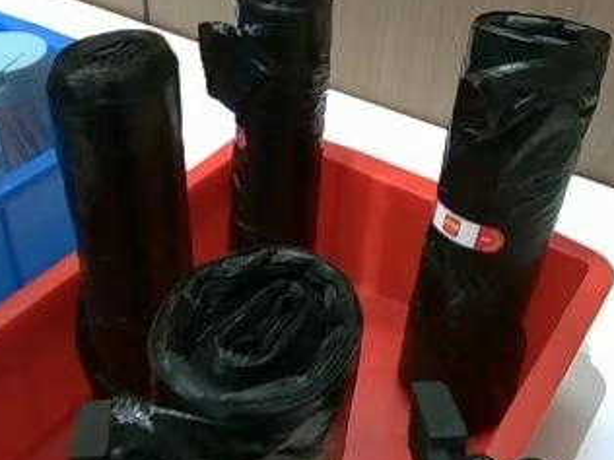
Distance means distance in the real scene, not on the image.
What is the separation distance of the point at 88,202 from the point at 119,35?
54 millimetres

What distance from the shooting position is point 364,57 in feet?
1.720

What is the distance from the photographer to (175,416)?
0.146 metres

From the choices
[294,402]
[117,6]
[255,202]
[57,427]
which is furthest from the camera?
[117,6]

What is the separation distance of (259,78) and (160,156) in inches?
2.98

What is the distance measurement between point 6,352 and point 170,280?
0.066 meters

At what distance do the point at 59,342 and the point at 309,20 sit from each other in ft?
0.520

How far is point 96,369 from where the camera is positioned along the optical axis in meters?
0.294

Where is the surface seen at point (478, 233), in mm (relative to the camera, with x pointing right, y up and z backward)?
(62, -1, -282)

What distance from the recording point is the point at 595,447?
33.3cm

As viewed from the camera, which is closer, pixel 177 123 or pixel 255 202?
pixel 177 123

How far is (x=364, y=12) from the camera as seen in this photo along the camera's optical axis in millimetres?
505

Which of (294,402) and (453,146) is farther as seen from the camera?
(453,146)

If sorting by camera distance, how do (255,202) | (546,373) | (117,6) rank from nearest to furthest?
(546,373)
(255,202)
(117,6)

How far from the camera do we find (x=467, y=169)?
27.2 centimetres

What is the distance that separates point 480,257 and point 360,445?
0.094 metres

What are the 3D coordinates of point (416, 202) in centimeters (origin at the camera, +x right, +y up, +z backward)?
(4.8, 1.2, -34.3)

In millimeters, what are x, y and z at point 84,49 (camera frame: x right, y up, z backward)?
(-69, 56, -229)

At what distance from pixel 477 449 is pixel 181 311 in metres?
0.204

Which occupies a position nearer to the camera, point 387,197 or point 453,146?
point 453,146

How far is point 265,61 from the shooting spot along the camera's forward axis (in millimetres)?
296

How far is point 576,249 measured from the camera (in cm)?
31.9

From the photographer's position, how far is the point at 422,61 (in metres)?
0.503
